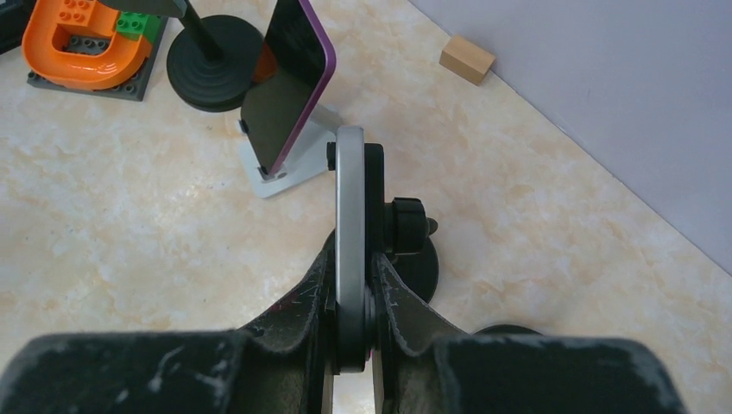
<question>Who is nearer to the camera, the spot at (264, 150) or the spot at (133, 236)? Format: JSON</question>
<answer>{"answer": "spot at (264, 150)"}</answer>
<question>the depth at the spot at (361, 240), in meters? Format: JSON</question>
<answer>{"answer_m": 0.104}</answer>
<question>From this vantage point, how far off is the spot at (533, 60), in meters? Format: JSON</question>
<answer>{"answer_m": 0.354}</answer>
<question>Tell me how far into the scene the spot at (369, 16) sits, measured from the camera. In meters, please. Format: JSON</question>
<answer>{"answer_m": 0.423}</answer>
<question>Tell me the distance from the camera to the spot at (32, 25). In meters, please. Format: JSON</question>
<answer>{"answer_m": 0.398}</answer>
